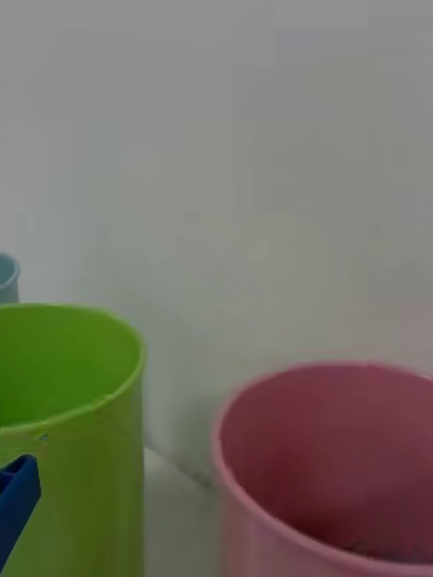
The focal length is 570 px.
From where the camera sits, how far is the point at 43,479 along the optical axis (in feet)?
0.987

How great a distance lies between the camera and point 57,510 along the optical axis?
31.3cm

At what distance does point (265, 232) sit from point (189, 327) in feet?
0.431

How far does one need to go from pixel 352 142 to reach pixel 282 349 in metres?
0.169

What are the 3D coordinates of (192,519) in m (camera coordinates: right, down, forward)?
(-0.023, 0.221, 0.532)

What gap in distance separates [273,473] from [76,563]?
0.131 meters

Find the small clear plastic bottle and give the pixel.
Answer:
(409,550)

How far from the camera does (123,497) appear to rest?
350mm

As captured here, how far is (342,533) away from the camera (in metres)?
0.377

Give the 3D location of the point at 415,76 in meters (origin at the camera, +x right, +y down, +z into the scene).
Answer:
(0.115, -0.123, 0.323)

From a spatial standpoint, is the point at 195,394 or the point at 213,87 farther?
the point at 195,394

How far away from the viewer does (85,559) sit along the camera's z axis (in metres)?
0.337

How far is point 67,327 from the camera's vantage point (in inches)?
17.09

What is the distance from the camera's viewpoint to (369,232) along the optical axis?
36.6cm

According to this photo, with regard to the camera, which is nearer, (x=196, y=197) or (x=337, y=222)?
(x=337, y=222)

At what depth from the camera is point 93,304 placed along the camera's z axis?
600 mm

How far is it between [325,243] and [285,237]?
34 millimetres

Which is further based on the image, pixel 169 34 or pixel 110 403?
pixel 169 34
